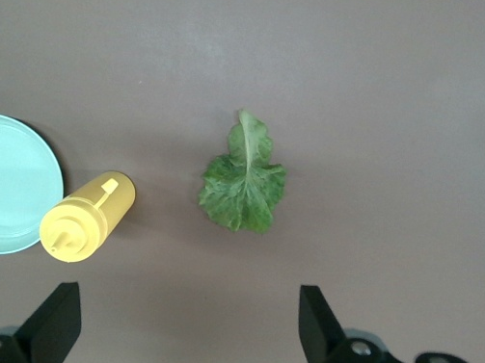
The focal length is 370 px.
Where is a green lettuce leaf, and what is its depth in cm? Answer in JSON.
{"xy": [242, 191], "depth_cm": 51.8}
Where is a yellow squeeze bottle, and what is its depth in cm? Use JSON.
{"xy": [79, 223], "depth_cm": 36.4}
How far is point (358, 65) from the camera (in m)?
0.505
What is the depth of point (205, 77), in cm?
50.7
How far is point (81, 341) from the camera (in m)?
0.575
